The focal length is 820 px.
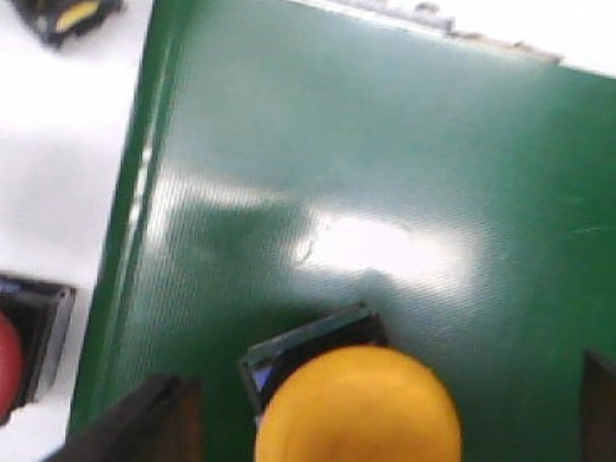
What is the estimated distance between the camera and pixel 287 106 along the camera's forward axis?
0.219m

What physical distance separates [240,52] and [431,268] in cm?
7.7

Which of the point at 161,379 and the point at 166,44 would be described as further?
the point at 166,44

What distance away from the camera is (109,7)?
0.871ft

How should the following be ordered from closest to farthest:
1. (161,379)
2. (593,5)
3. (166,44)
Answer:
(161,379)
(166,44)
(593,5)

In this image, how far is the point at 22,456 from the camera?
0.286m

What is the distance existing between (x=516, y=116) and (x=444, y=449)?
106 millimetres

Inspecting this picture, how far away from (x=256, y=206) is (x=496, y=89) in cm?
7.3

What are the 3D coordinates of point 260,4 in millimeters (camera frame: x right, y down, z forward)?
(-12, -59, 217)

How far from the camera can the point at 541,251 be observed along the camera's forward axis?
22.4 cm

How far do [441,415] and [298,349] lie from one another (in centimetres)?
5.2

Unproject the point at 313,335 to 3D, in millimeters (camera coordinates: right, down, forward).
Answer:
(1, 25, 198)

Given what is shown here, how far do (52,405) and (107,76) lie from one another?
4.40 inches

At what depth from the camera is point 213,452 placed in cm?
22.1

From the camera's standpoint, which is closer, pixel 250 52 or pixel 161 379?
pixel 161 379

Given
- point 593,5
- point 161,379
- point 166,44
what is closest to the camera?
point 161,379

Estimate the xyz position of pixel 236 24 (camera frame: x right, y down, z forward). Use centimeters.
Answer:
(-1.8, -5.4, 21.7)

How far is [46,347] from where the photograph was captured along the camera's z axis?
0.259m

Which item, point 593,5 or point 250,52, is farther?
point 593,5

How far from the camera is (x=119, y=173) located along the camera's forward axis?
21.8cm

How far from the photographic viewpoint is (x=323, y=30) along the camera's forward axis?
0.219 metres

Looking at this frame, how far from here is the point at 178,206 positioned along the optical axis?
21.8 cm

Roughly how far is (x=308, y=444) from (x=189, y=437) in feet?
0.122
